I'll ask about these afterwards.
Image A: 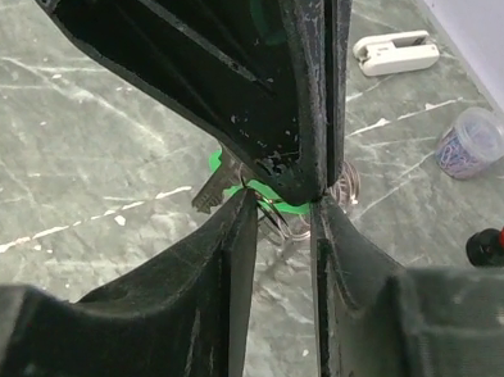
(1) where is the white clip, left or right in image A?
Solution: Right.
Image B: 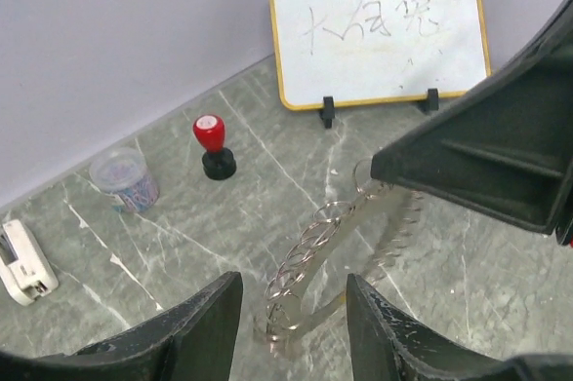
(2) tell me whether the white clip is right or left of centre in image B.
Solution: Left.
